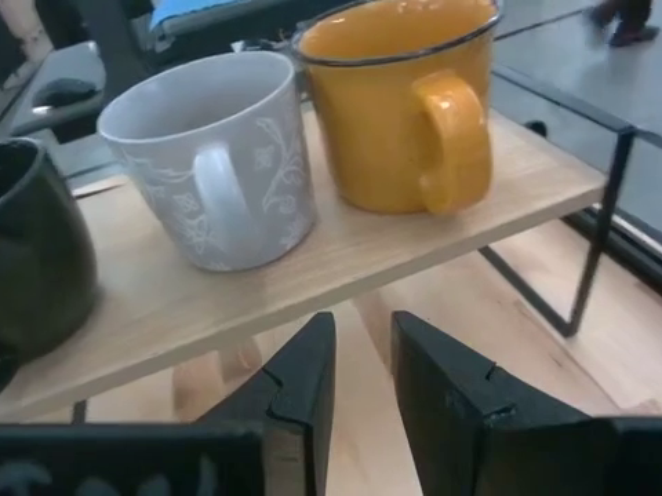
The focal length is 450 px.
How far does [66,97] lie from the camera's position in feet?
2.642

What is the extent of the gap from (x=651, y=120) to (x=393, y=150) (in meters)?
2.440

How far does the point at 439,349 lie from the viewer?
83mm

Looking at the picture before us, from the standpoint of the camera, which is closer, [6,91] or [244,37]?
[244,37]

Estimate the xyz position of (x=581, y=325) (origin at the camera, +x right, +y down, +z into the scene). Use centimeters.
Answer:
(19.5, 6.1, 35.3)

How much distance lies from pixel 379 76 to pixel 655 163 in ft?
7.102

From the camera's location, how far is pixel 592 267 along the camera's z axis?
0.301 metres

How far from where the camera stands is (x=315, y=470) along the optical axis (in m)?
0.078

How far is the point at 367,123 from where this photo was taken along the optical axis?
0.226 m

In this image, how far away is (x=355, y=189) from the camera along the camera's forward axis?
0.867ft

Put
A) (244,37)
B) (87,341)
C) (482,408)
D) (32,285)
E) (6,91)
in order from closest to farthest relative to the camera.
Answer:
1. (482,408)
2. (32,285)
3. (87,341)
4. (244,37)
5. (6,91)

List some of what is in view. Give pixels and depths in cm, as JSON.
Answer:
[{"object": "raised pale shelf", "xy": [458, 233], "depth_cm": 24.5}]

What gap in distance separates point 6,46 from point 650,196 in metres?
4.736

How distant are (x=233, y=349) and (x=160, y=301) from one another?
0.166m

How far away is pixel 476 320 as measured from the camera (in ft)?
1.222

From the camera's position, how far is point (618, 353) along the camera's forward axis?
33.1 centimetres

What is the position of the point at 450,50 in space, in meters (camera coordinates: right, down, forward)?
(0.052, -0.087, 0.197)

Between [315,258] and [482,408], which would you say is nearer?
[482,408]
